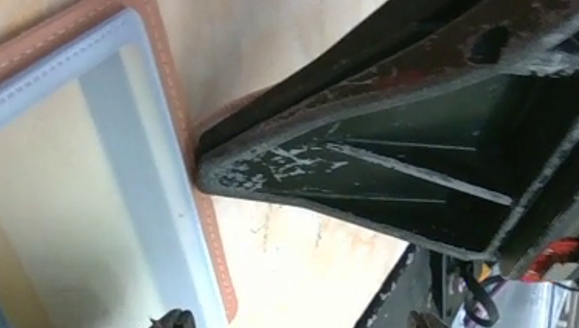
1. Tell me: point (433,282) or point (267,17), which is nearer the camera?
point (267,17)
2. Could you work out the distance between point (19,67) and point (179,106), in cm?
4.8 cm
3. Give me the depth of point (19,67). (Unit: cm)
13.2 cm
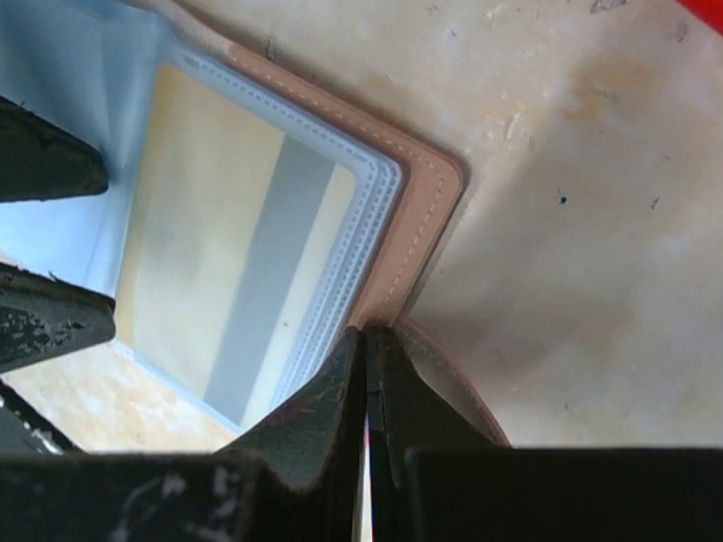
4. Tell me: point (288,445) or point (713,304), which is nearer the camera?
point (288,445)
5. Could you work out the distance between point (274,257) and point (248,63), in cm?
4.7 cm
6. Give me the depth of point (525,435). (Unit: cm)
14.5 cm
